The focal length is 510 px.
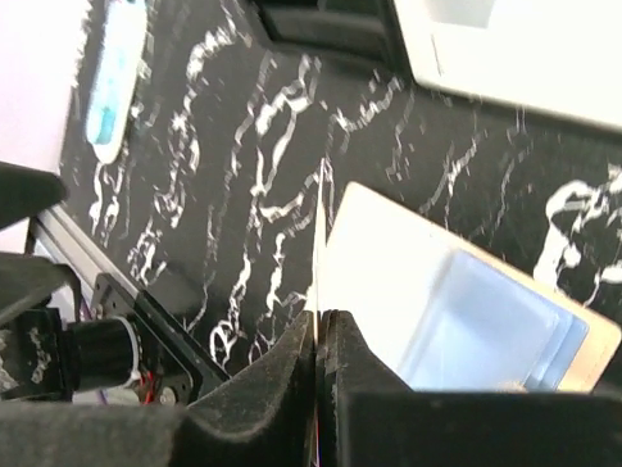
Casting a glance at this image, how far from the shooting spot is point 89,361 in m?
0.419

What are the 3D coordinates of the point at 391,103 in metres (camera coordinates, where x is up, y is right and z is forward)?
(0.072, 0.045, 0.281)

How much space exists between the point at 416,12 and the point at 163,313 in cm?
33.7

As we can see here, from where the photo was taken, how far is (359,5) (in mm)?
298

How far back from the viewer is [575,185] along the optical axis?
20.9cm

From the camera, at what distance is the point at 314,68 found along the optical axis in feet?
1.066

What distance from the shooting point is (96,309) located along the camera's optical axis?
0.533m

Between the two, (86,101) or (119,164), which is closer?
(119,164)

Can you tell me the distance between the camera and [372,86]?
29.1cm

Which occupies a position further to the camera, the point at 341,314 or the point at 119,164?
the point at 119,164

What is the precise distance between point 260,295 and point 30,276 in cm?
18.2

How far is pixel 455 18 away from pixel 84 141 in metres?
0.475

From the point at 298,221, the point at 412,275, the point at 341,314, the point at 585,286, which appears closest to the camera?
the point at 341,314

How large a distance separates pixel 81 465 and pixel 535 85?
19.9 centimetres

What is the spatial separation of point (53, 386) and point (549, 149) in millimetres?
371

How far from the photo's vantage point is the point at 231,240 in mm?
381

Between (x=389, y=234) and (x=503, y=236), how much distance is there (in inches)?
2.46

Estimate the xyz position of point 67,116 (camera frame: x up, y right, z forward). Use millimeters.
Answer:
(140, -292, 635)

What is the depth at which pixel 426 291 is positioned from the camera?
252mm

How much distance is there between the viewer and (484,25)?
23.5cm

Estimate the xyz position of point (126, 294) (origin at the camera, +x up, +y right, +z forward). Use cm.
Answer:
(-5.9, -17.7, 49.6)

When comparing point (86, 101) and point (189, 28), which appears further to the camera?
point (86, 101)

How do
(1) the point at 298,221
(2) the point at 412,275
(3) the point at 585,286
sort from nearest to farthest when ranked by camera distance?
(3) the point at 585,286
(2) the point at 412,275
(1) the point at 298,221
